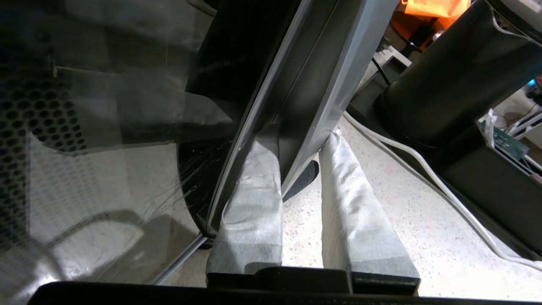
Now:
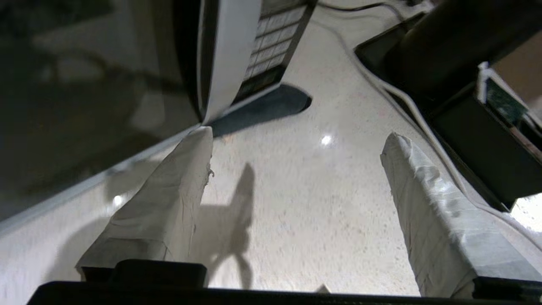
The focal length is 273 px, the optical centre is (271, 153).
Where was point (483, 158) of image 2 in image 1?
[504, 206]
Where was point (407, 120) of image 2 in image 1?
[416, 173]
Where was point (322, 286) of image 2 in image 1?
out of view
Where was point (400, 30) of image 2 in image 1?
[380, 77]
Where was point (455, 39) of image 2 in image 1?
[455, 87]
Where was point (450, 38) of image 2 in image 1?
[449, 87]
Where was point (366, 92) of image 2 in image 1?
[368, 149]
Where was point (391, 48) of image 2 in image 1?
[378, 97]
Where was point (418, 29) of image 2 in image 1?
[408, 77]
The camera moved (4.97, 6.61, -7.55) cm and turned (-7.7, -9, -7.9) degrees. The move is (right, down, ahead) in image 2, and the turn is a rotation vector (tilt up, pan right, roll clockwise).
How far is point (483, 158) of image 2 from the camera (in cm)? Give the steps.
Match in image 1: (504, 206)
Lens distortion: small
With the camera's turn undone = (504, 206) rotated by (7.7, 9, 7.9) degrees = (573, 213)
Shift in x = 573 − 483 = 90 px
Pixels from centre = 573 − 271 = 302 px
Depth = (focal length × move right − pixels from centre × move ahead) ÷ shift = (273 × 4.97 − 302 × (-7.55)) ÷ 90 = (1356.81 − (-2280.1)) ÷ 90 = 3636.91 ÷ 90 = 40.4 cm
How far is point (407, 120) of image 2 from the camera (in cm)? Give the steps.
Match in image 1: (416, 173)
Lens distortion: small
With the camera's turn undone = (416, 173) rotated by (7.7, 9, 7.9) degrees = (473, 161)
Shift in x = 473 − 407 = 66 px
Pixels from centre = 473 − 271 = 202 px
Depth = (focal length × move right − pixels from centre × move ahead) ÷ shift = (273 × 4.97 − 202 × (-7.55)) ÷ 66 = (1356.81 − (-1525.1)) ÷ 66 = 2881.91 ÷ 66 = 43.7 cm
